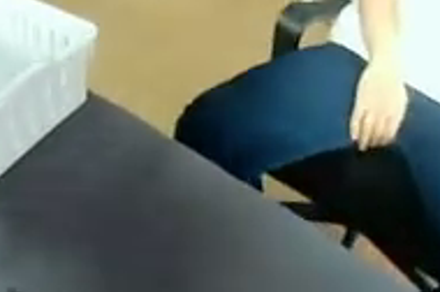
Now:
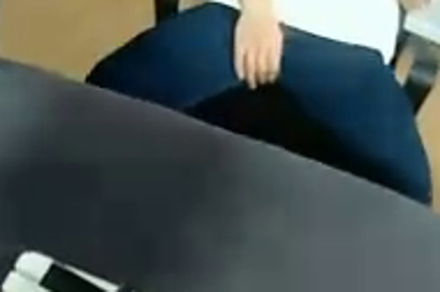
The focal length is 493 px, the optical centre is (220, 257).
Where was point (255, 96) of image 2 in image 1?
[364, 160]
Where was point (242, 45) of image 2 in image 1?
[362, 102]
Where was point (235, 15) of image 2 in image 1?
[360, 65]
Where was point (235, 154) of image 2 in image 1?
[354, 286]
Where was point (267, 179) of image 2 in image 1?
out of view
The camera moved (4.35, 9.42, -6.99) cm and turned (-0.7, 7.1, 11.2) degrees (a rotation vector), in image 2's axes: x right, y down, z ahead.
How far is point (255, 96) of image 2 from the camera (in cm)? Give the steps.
In image 1: (364, 160)
Lens distortion: too large to triangulate
Estimated depth ≈ 86.9 cm
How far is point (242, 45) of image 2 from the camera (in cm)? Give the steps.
In image 1: (362, 102)
Lens distortion: too large to triangulate
Estimated depth ≈ 84.5 cm
